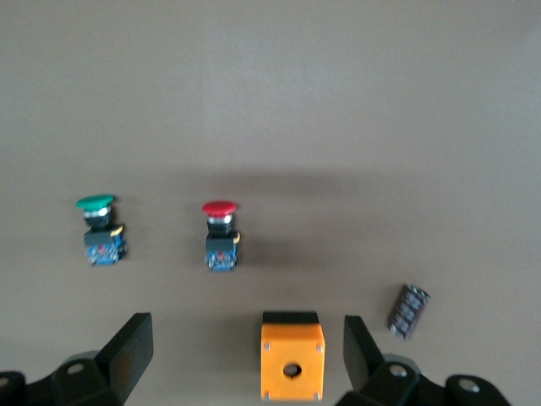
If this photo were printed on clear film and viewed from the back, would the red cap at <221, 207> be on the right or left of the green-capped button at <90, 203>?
left
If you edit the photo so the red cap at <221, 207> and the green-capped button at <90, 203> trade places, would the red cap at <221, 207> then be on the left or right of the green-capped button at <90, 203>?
left
